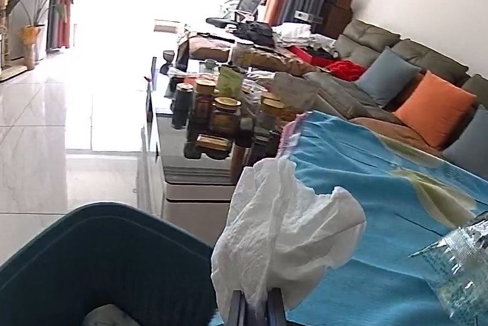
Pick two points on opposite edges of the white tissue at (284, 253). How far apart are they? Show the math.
Actual size ≈ 4.1 cm
Edges: (226, 223), (323, 273)
Apparent size = √((323 − 226)² + (273 − 223)²) = 109 px
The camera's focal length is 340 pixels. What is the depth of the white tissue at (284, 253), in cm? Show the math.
Distance = focal length × actual size / apparent size = 340 × 4.1 / 109 = 12.8 cm
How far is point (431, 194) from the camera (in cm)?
36.1
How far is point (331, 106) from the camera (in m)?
1.98
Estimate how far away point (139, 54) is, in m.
3.16
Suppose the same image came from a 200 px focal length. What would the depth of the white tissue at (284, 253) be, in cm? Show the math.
Distance = focal length × actual size / apparent size = 200 × 4.1 / 109 = 7.5 cm
